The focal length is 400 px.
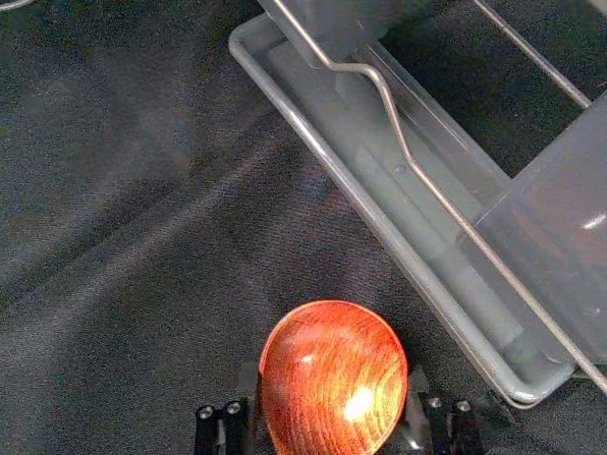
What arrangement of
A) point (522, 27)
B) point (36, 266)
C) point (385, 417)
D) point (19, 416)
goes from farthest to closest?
1. point (522, 27)
2. point (36, 266)
3. point (19, 416)
4. point (385, 417)

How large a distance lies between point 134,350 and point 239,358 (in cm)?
4.9

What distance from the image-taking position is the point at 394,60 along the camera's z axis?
21.8 cm

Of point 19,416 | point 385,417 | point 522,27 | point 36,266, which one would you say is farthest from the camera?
point 522,27

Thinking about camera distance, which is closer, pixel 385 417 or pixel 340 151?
pixel 385 417

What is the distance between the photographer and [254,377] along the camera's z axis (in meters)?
0.147

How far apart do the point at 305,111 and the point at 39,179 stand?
147 mm

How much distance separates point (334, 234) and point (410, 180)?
0.153 feet

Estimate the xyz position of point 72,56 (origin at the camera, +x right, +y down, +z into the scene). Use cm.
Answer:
(-13.9, -10.3, 23.9)

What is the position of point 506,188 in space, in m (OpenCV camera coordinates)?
(0.060, -0.012, 0.119)

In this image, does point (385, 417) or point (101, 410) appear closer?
point (385, 417)

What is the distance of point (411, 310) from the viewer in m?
0.188

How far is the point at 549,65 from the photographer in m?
0.232

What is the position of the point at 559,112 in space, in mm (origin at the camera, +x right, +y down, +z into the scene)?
(145, -65, 225)

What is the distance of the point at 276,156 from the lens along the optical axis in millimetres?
217

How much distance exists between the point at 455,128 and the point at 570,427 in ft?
0.477

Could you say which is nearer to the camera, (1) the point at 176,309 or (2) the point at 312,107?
(1) the point at 176,309

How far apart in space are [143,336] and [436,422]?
0.132 m

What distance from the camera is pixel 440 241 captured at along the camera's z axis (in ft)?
0.618

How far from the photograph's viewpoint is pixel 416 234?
0.623 ft

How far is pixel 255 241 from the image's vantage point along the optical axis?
0.200 meters

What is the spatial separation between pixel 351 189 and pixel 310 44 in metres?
0.068

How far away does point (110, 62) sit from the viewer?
23.8cm
